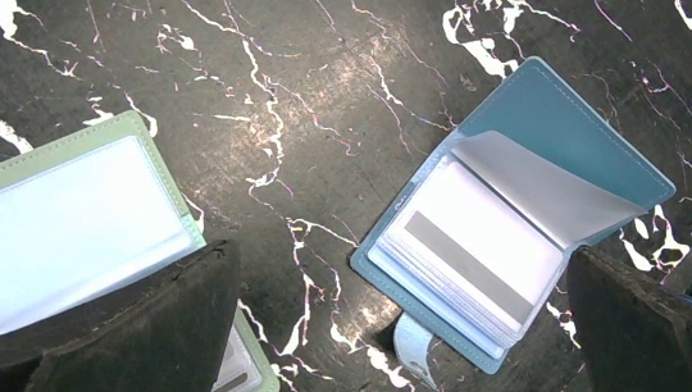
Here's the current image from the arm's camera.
Query: Compute the norm of the vector from the spot at pixel [378, 26] to the spot at pixel [495, 277].
Options: 121 cm | 15 cm | 61 cm | 31 cm
Result: 15 cm
Query: the depth at the spot at pixel [240, 338]?
Options: 48 cm | 28 cm
Result: 28 cm
Query: checking depth order, the spot at pixel [690, 165] or the spot at pixel [495, 277] nearer the camera?
Options: the spot at pixel [495, 277] | the spot at pixel [690, 165]
Result: the spot at pixel [495, 277]
